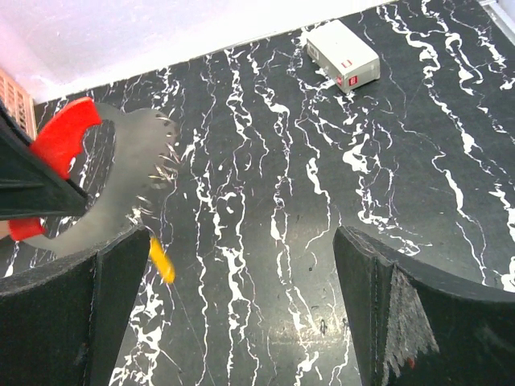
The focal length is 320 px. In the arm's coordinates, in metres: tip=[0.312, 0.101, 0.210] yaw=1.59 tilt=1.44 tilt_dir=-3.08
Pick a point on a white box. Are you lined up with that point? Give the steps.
White box: at (349, 62)
Where the gripper would land if it went straight down: (301, 314)
Gap right in the picture ≈ 0.096 m
Gap up in the picture ≈ 0.305 m
Picture right, in the arm's axes = (cos(yaw), sin(yaw)) = (cos(1.59), sin(1.59)) = (-0.019, 1.000)
Picture up, in the arm's axes = (-sin(yaw), cos(yaw)) = (-1.000, -0.019)
Move = gap right * picture right + gap up * picture up = 0.096 * (-0.019, 1.000) + 0.305 * (-1.000, -0.019) = (-0.307, 0.090) m
Target = tip + move = (0.312, 0.101) + (-0.307, 0.090) = (0.005, 0.191) m
Distance to move = sqrt((-0.307)^2 + 0.090^2) = 0.320 m
Lined up (within 0.02 m)? 0.320 >= 0.02, so no
